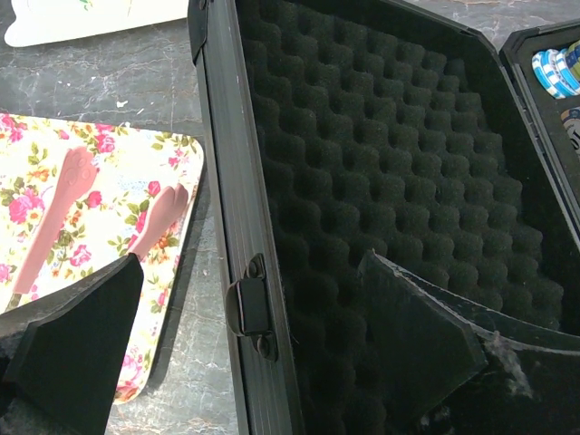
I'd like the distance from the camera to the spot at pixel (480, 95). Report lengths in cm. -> 27.9 centimetres
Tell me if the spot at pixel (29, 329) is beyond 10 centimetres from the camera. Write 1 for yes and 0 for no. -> 0
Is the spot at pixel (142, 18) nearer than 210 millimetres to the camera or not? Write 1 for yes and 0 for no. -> 0
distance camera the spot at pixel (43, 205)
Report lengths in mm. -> 326 millimetres
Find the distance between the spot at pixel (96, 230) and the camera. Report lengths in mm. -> 315 millimetres
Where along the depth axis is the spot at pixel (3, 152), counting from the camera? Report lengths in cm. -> 34.5 centimetres
